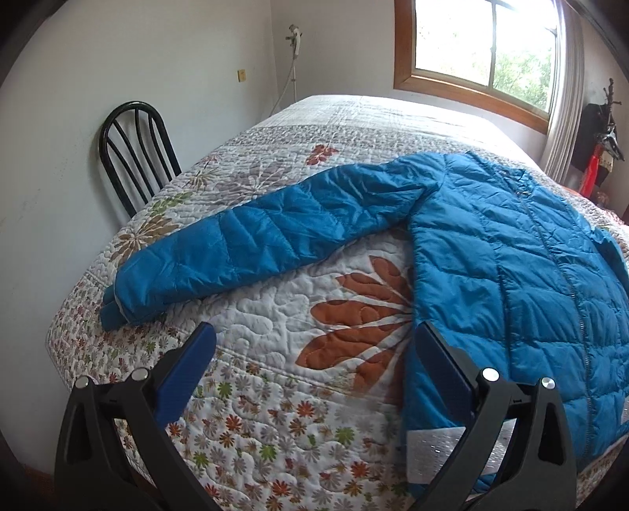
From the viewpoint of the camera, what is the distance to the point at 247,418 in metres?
0.150

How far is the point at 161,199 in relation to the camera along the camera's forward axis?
0.400 metres

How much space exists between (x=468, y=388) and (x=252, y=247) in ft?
0.763

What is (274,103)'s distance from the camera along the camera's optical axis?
1.667 meters

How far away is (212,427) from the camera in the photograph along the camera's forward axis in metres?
0.143

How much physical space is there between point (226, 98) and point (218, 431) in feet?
5.243

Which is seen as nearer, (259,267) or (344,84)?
(259,267)

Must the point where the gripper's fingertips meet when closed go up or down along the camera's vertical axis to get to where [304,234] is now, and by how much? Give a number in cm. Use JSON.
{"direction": "up", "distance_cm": 6.1}

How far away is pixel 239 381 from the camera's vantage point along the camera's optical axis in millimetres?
171

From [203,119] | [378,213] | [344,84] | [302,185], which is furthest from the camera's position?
[344,84]

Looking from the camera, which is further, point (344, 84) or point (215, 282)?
point (344, 84)

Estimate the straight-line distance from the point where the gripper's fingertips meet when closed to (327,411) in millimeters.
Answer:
81

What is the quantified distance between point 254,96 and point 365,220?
1691 millimetres

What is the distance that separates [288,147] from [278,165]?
0.092m

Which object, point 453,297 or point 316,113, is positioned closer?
point 453,297

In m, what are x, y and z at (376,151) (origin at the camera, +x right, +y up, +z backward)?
(0.127, 0.226, -0.463)

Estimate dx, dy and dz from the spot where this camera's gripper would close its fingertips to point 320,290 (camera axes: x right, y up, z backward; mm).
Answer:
(5, 4, -100)

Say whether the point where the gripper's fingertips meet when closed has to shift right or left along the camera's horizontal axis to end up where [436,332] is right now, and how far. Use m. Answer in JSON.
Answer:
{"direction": "right", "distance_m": 0.053}

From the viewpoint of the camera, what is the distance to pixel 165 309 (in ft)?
0.709

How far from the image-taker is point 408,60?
127.4cm

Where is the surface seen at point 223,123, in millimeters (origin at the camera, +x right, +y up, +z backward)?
(-564, 828, -1239)

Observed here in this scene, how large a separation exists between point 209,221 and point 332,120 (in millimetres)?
568

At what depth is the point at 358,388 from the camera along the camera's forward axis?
6.42 inches

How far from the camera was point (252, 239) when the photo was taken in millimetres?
264

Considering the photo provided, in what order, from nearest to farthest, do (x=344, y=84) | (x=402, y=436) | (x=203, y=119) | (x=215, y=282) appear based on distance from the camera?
(x=402, y=436), (x=215, y=282), (x=203, y=119), (x=344, y=84)

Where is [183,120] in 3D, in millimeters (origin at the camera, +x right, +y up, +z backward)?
(-664, 693, -933)

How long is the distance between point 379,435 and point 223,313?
176 millimetres
